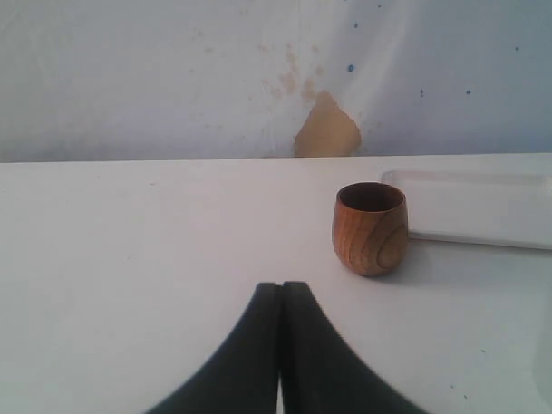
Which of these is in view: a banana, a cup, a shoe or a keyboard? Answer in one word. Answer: Cup
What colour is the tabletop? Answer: White.
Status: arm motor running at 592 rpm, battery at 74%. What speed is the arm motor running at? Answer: 592 rpm.
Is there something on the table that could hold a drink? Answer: Yes, there is.
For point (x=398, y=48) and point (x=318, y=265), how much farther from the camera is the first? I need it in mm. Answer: Around 153 millimeters, I think.
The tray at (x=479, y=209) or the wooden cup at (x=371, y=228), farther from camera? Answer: Farther: the tray
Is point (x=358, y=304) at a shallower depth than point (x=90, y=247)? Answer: yes
